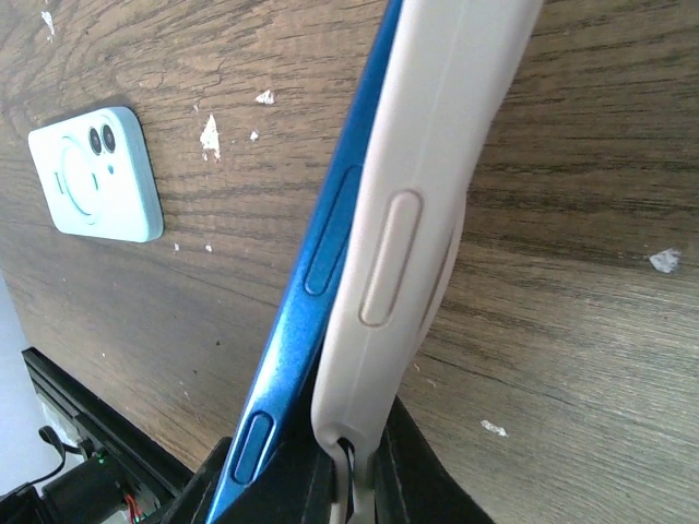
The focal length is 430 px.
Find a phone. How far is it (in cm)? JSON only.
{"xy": [91, 157], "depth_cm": 25.1}
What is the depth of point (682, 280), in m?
0.100
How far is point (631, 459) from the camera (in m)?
0.120
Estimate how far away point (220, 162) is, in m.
0.196
